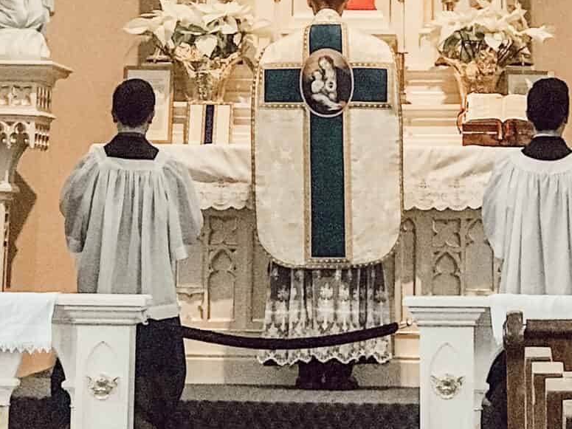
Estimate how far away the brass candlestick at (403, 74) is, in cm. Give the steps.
Edges: (400, 52), (404, 104)
True size ≈ 32.2 cm
Size in the image = √((404 - 400)² + (104 - 52)²) = 52 px
Focal length ≈ 1410 px
Distance = focal length × true size / size in the image = 1410 × 32.2 / 52 = 873.1 cm
